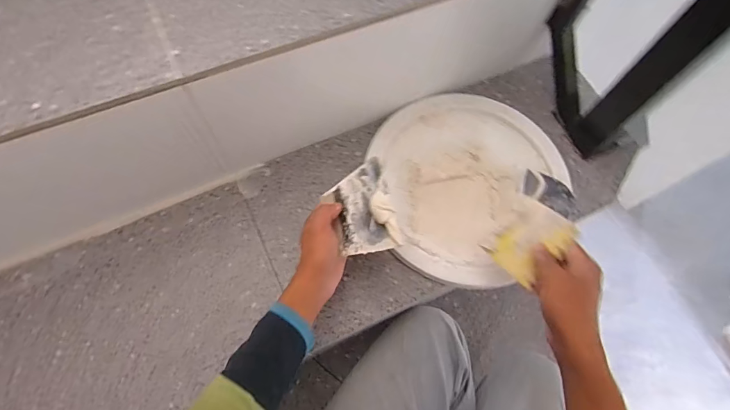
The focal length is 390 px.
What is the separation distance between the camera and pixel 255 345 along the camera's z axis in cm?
39.4

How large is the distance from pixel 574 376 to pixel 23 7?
0.66 metres

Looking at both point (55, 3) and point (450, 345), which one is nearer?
point (55, 3)

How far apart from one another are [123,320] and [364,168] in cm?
36.2

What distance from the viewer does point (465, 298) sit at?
709mm

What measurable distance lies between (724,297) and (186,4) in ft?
8.53

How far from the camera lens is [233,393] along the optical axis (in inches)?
14.43

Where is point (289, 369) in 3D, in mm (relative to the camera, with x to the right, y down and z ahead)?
(-80, 177, 411)

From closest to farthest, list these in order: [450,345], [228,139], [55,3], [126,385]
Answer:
[55,3], [126,385], [450,345], [228,139]

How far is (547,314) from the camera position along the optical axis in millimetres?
392

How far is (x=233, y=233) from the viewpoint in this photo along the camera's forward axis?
1.762ft

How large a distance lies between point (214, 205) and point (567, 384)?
0.48 meters

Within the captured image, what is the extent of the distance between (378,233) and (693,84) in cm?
242.6

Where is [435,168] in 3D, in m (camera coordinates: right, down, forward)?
(0.106, -0.053, 0.577)

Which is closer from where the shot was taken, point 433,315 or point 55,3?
point 55,3

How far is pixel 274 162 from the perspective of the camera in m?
0.58

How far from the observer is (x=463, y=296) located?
710mm

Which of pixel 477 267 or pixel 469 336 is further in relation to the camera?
pixel 469 336

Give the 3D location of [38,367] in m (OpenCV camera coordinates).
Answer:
(-0.397, 0.198, 0.466)

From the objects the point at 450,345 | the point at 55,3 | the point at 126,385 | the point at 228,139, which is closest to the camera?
the point at 55,3

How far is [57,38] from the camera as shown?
0.38m

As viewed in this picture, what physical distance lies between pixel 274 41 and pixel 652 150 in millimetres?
2389

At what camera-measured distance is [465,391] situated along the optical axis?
55.4 cm
